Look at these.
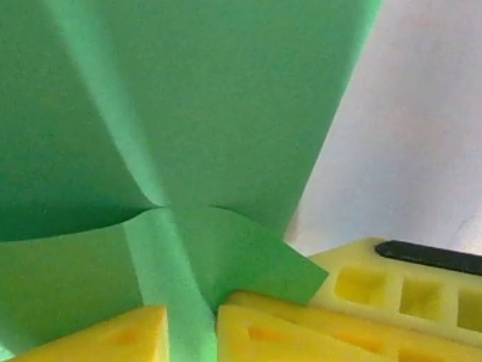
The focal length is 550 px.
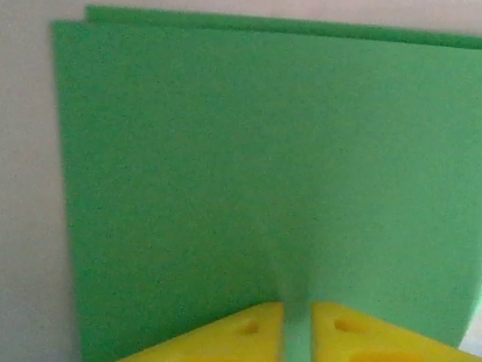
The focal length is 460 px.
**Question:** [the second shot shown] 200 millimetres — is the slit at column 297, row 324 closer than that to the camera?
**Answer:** Yes

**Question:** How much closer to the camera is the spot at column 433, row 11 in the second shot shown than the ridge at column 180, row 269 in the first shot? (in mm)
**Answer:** 37 millimetres

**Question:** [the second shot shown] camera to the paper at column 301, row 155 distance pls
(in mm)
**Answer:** Around 77 millimetres

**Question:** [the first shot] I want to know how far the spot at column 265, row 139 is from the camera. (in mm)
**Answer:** Around 116 millimetres

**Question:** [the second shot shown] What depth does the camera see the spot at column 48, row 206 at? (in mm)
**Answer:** Around 65 millimetres

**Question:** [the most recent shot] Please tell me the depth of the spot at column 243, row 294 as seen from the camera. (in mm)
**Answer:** Around 88 millimetres

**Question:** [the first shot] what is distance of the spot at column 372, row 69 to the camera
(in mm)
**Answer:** Around 137 millimetres

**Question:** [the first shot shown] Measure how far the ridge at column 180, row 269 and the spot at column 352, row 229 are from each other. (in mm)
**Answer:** Around 72 millimetres

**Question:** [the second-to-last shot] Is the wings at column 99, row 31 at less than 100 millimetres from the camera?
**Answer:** Yes

